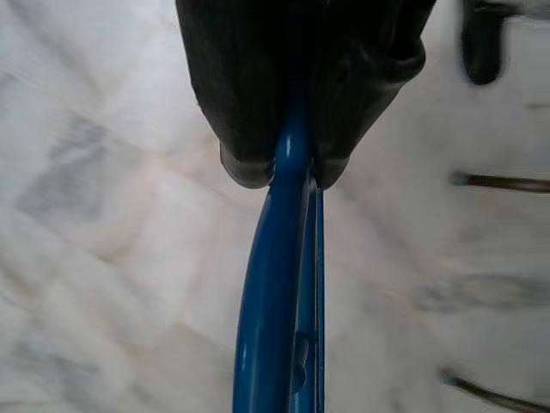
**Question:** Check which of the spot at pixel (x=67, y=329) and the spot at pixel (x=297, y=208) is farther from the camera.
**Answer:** The spot at pixel (x=67, y=329)

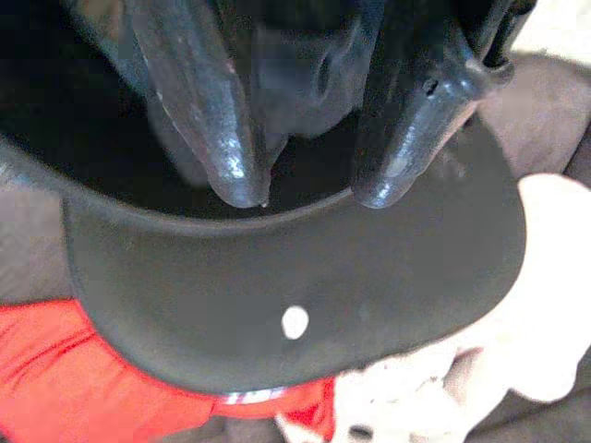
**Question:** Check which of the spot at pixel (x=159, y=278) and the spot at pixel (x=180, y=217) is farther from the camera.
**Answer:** The spot at pixel (x=159, y=278)

